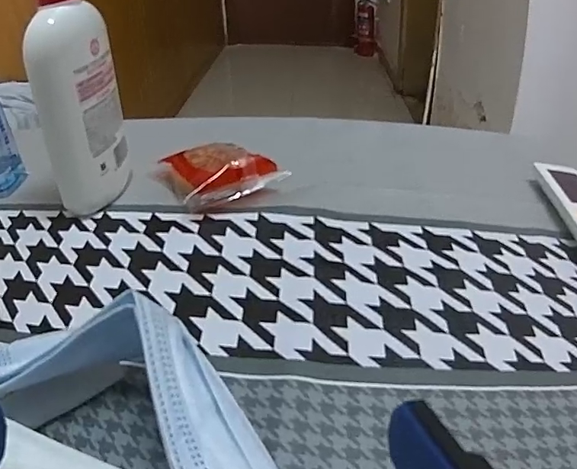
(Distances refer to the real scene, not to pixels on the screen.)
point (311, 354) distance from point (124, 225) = 0.158 meters
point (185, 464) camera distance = 0.137 meters
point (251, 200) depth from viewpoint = 0.321 meters
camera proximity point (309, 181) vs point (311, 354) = Point (311, 354)
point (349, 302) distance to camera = 0.245 meters
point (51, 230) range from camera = 0.293 meters
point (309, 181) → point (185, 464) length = 0.242 meters
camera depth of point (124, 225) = 0.297 meters
